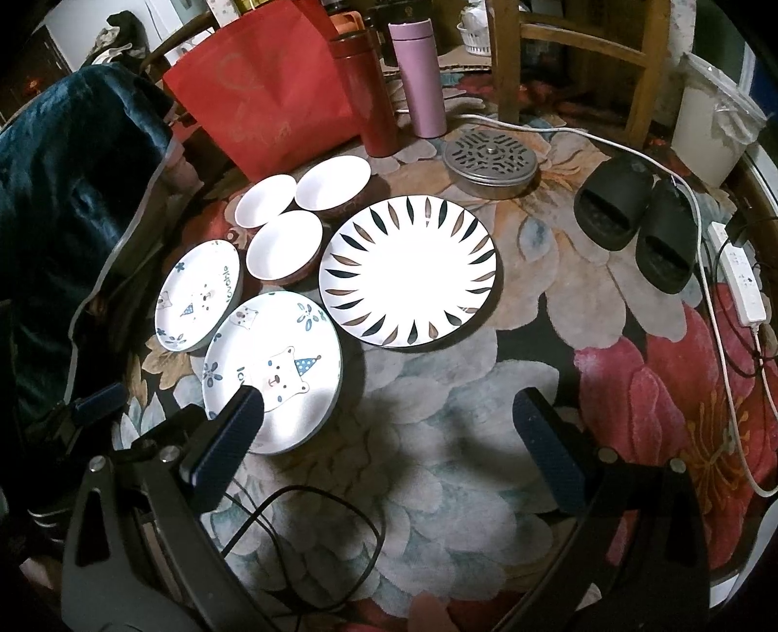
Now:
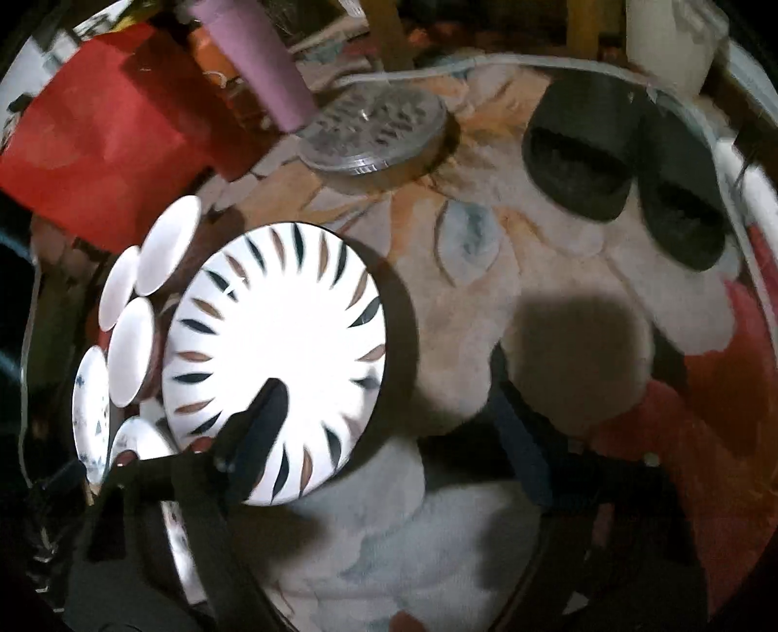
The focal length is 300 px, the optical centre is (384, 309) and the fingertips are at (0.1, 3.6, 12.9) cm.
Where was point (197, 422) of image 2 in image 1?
[342, 301]
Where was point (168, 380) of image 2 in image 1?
[323, 270]
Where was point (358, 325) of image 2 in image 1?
[476, 263]
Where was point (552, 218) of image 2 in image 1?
[582, 240]
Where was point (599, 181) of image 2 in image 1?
[615, 227]
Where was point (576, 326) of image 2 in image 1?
[584, 297]
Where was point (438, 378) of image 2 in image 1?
[511, 302]
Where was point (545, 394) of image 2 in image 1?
[564, 325]
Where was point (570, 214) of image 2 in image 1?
[592, 241]
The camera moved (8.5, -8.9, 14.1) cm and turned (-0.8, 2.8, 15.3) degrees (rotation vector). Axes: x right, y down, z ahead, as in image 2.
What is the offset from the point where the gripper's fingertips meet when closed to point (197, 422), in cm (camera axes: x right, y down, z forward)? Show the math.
Same point in image 1: (342, 301)
Lens distortion: too large to triangulate
Depth: about 19.3 cm
Right of the camera: about -14.9 cm
Down from the camera: about 9.1 cm
From the fingertips = (right, down, depth) - fingertips = (-14.9, 9.1, 19.3) - (0.1, 3.6, 12.9) = (-15.0, 5.5, 6.4) cm
Would the fingertips close on that exact spot? no
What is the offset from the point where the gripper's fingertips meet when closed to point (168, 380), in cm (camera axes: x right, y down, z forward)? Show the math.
Same point in image 1: (323, 270)
Lens distortion: too large to triangulate
Depth: about 19.9 cm
Right of the camera: about -18.2 cm
Down from the camera: about 6.0 cm
From the fingertips = (right, down, depth) - fingertips = (-18.2, 6.0, 19.9) - (0.1, 3.6, 12.9) = (-18.3, 2.4, 7.0) cm
Would the fingertips close on that exact spot? no
